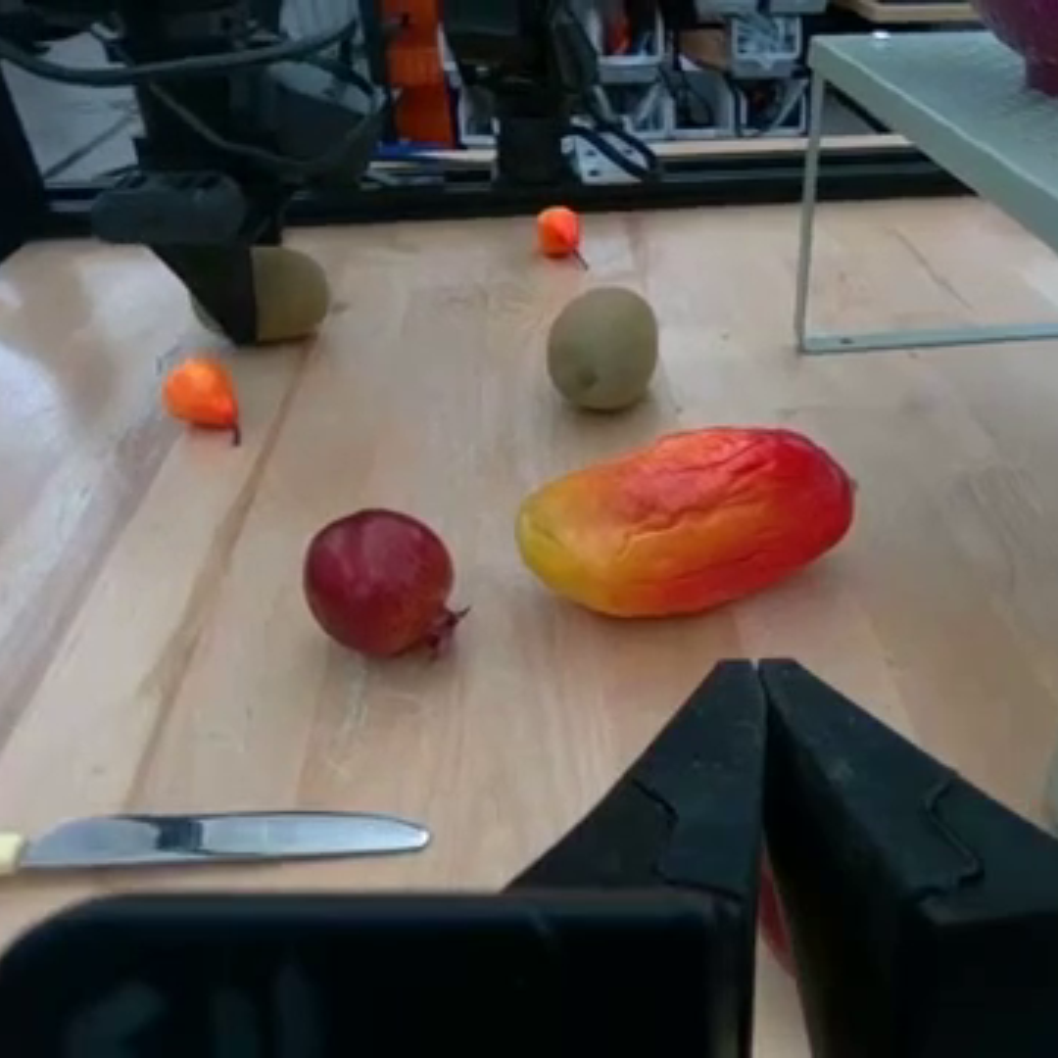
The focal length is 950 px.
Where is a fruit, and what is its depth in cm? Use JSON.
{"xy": [677, 527], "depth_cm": 31.8}
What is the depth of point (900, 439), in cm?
44.2
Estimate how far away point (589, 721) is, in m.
0.303
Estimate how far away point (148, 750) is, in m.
0.293
